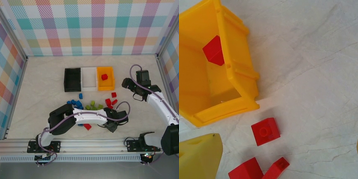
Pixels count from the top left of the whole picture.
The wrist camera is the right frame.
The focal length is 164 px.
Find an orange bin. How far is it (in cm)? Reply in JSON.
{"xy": [234, 62], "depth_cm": 22.0}
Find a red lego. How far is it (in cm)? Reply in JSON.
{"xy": [214, 51], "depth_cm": 28.3}
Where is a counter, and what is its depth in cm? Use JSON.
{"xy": [342, 62], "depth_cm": 23.6}
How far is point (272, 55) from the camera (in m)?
0.279
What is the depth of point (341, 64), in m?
0.236
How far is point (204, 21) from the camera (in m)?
0.280
